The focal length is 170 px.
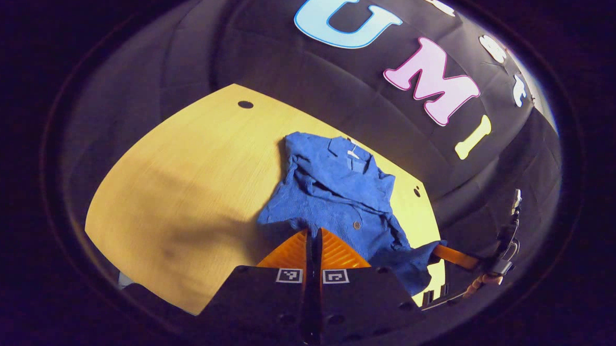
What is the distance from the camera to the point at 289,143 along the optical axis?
0.406m

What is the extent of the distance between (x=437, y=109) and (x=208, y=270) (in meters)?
0.780

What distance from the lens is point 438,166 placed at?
0.591 m

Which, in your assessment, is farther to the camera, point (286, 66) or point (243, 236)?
point (286, 66)

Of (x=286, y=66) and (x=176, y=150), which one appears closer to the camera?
(x=176, y=150)

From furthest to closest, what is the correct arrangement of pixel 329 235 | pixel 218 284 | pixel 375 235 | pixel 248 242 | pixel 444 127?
1. pixel 444 127
2. pixel 375 235
3. pixel 248 242
4. pixel 218 284
5. pixel 329 235

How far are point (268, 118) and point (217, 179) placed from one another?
12.28 inches

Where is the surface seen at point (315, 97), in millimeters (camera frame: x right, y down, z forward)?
(23, -294, 513)

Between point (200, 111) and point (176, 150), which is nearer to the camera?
point (176, 150)

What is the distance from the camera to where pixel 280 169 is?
0.395 meters

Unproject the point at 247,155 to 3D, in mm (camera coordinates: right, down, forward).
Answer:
(-147, -47, 380)

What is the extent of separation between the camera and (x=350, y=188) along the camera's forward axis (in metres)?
0.413

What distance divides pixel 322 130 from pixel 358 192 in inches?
12.16

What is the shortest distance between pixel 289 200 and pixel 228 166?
0.518 ft

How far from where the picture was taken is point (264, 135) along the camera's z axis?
456 mm

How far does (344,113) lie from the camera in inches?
21.26

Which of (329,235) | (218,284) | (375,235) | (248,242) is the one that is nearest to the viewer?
(329,235)

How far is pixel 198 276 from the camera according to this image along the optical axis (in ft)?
0.558

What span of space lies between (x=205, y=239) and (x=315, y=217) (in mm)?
218

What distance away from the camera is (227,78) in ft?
1.607

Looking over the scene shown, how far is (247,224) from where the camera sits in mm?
273

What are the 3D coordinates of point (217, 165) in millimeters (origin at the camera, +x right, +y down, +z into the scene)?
(-197, -18, 326)

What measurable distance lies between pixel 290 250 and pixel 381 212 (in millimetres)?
368
